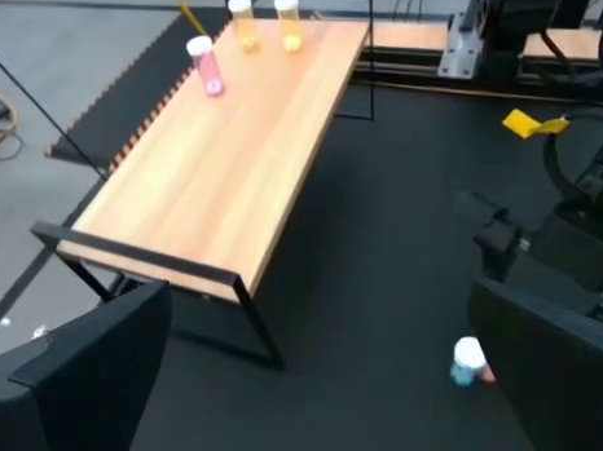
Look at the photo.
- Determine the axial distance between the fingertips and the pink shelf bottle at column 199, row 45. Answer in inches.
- Roughly 15.0 in.
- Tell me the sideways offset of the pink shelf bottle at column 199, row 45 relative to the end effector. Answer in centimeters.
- 10.4 cm to the left to line up with the pink shelf bottle at column 199, row 45.
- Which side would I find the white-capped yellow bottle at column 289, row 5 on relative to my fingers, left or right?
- The answer is left.
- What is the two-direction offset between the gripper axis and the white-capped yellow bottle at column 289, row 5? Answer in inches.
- The in-plane displacement from the gripper axis to the white-capped yellow bottle at column 289, row 5 amounts to 0.4 in to the left and 4.9 in up.
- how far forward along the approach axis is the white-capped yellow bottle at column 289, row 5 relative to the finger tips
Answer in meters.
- That'd be 0.431 m.
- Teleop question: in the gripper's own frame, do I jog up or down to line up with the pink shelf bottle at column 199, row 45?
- To aim directly at the pink shelf bottle at column 199, row 45, the end effector must shift, in its own frame, up.
